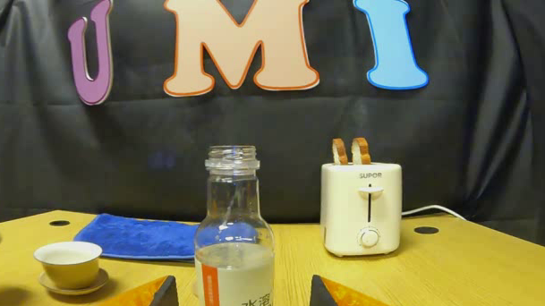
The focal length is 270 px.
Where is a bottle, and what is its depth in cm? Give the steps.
Location: (234, 241)
Edges: (195, 252), (273, 249)
Apparent size = sqrt((273 - 195)^2 + (252 - 249)^2) = 78 px
True size: about 5.6 cm
Depth = focal length * true size / apparent size = 270 * 5.6 / 78 = 19.4 cm
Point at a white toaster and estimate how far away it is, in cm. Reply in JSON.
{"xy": [361, 187], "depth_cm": 38.4}
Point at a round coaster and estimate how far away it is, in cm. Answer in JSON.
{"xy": [102, 274], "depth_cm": 29.4}
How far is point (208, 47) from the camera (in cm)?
55.5
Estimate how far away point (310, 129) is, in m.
0.58
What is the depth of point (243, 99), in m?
0.58
